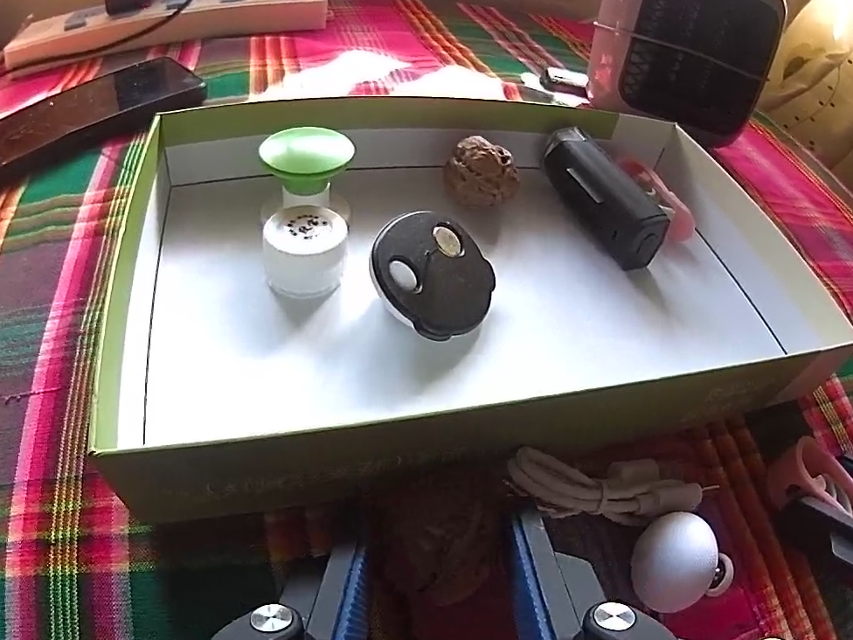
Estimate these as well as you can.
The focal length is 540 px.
Which one is closer to the lens, the pin or the walnut, in this image? Answer in JSON.

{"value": "pin"}

Next: the green-capped jar or the dark phone, which is closer to the camera? Answer in JSON.

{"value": "green-capped jar"}

Depth of the black-lidded round tub from the viewer? I need it in m. Answer in JSON.

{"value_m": 0.153}

If you stretched a string from the black-lidded round tub at pixel (435, 287) straight to the pin at pixel (676, 562), how long would it be? I need it in m. Answer in JSON.

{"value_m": 0.098}

The walnut — how wide is it in reality? I need it in m. Answer in JSON.

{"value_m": 0.028}

